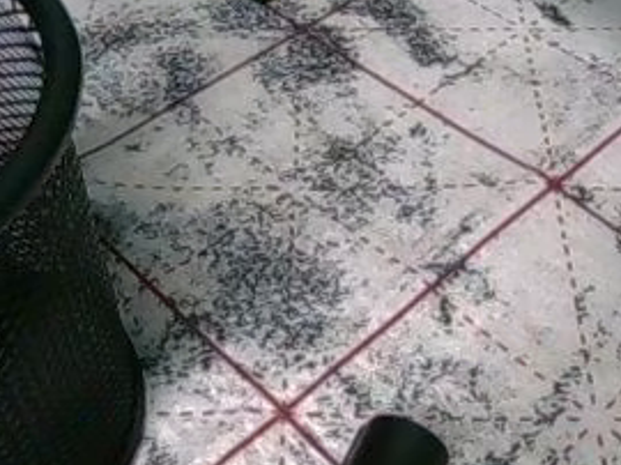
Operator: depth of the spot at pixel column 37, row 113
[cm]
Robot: The depth is 12.3 centimetres.
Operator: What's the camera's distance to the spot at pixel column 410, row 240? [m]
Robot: The depth is 0.232 metres.
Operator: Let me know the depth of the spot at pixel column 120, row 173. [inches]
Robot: About 9.8 inches from the camera.
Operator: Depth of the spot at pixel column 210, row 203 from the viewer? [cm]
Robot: Close to 24.1 centimetres.
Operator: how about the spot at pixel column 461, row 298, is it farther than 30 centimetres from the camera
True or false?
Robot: false
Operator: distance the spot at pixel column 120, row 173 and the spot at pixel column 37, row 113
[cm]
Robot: The distance is about 12.5 centimetres.
